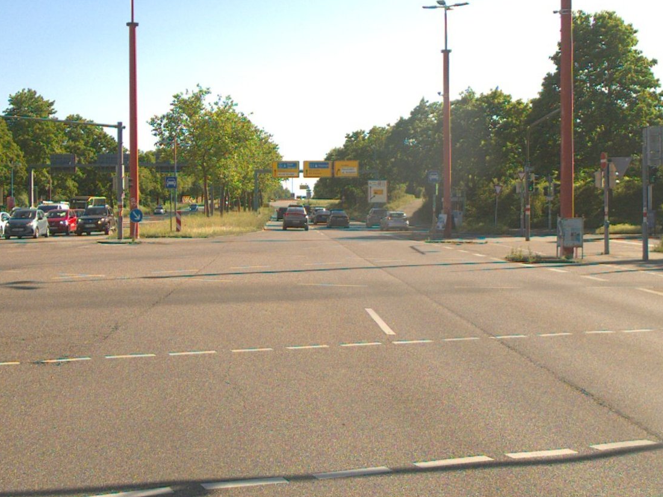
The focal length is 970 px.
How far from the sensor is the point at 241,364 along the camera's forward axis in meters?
9.98

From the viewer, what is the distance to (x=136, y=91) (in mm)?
47225

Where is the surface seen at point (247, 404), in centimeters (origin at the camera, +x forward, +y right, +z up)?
(795, -69, -121)

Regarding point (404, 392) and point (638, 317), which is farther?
point (638, 317)

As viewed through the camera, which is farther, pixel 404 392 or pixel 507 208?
pixel 507 208

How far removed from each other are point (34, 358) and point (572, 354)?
19.5 ft

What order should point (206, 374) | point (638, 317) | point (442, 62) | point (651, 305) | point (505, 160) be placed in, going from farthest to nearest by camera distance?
point (505, 160) > point (442, 62) > point (651, 305) > point (638, 317) > point (206, 374)

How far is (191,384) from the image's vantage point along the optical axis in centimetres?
885

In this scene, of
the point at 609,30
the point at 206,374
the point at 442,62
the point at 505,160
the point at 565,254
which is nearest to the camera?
the point at 206,374

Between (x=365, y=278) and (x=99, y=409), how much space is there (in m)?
14.3

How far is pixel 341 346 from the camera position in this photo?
1143 centimetres

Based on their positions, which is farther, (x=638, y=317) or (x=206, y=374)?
(x=638, y=317)

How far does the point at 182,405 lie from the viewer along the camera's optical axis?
7.90m

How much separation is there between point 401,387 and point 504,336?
3.94 m

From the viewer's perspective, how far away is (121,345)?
36.5ft

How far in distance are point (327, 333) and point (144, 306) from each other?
4236 mm

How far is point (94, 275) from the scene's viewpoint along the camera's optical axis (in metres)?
21.9

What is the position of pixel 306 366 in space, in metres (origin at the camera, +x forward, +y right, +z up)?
(9.92, -0.25, -1.14)

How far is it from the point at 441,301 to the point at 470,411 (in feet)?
29.8

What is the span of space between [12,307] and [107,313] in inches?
77.1

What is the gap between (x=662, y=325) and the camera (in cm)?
1375

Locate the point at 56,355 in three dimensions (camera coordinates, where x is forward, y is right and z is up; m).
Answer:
(10.40, -2.97, -1.10)

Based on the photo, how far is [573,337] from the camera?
12.2m
